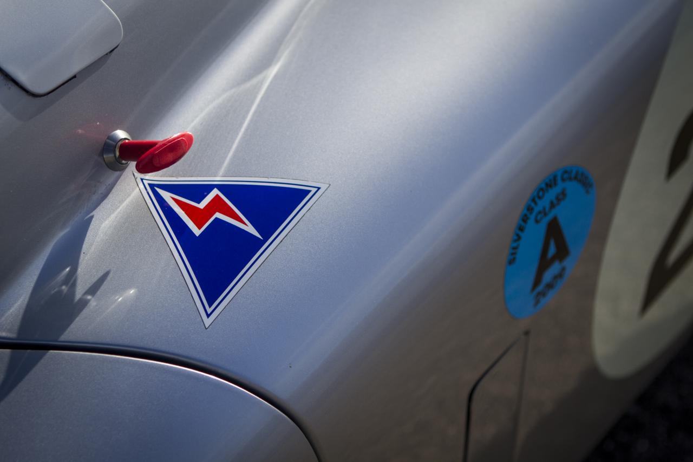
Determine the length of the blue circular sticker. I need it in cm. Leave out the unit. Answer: 11
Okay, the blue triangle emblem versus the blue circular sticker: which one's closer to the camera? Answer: blue triangle emblem
